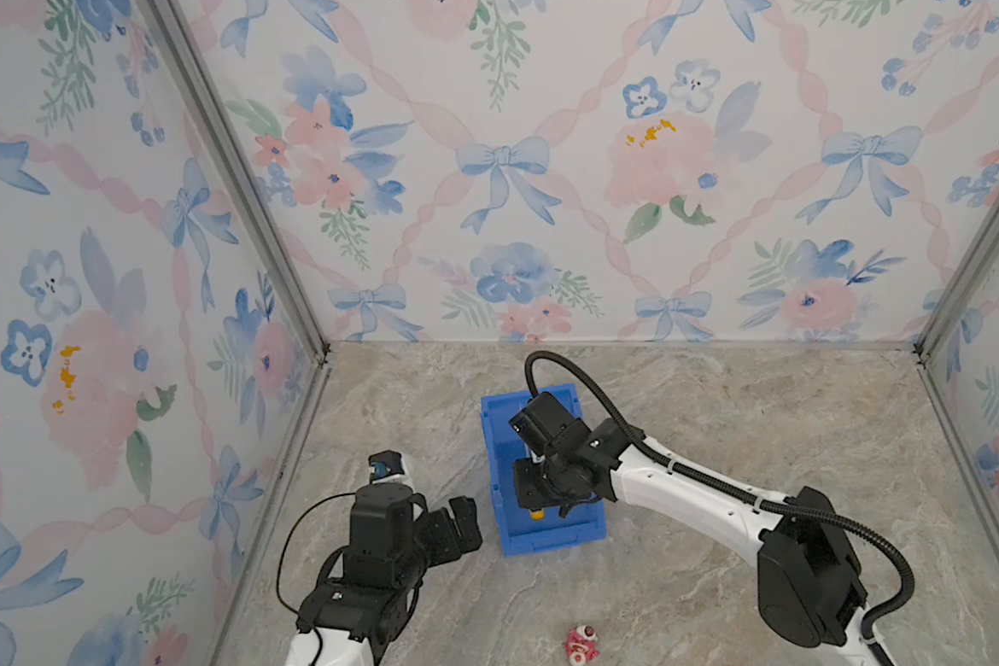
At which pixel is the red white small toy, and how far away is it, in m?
(581, 646), 0.829 m
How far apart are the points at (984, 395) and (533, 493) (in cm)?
80.6
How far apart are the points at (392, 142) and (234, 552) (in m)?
0.67
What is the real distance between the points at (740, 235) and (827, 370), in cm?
31.1
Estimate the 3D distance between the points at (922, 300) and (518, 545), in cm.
86.7
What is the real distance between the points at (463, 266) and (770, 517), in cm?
75.8
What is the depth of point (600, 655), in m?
0.86
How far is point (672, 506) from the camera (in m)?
0.64
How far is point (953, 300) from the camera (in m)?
1.15
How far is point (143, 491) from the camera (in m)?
0.77
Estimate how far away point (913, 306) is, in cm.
119.3
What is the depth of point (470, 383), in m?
1.17
